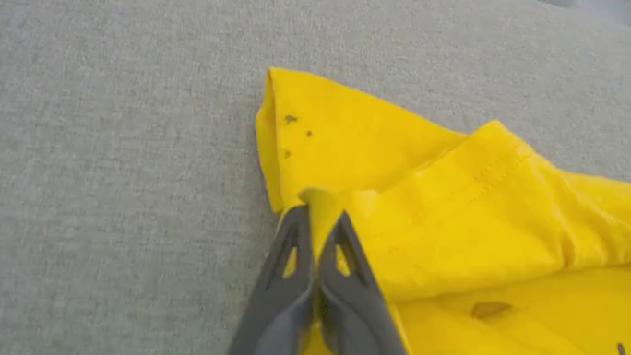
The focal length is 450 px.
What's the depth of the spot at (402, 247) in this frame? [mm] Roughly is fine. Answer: 152mm
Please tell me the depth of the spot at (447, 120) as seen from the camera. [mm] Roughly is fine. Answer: 230mm
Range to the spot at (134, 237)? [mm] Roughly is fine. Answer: 154mm
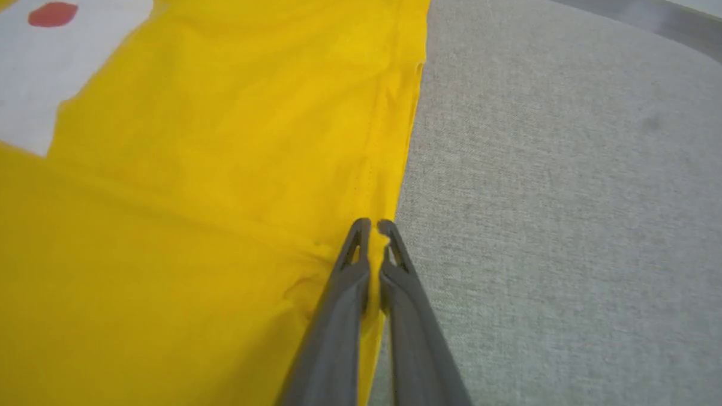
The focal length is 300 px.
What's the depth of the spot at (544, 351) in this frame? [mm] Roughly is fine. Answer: 108mm
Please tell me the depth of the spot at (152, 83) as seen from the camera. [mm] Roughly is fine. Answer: 124mm
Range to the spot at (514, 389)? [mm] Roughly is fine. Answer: 102mm
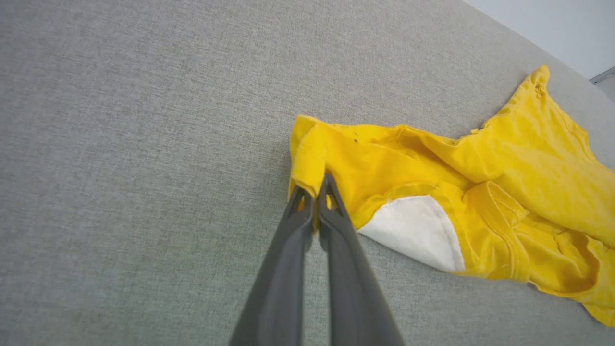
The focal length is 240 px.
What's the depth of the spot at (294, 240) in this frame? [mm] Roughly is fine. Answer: 72mm
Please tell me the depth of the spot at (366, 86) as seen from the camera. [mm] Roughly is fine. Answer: 199mm
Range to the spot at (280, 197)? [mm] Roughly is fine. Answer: 152mm
